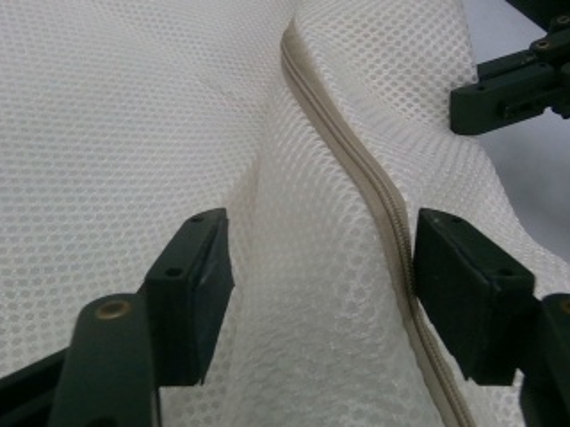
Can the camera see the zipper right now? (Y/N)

Y

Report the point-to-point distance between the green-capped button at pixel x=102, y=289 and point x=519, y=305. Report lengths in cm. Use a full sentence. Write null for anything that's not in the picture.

null

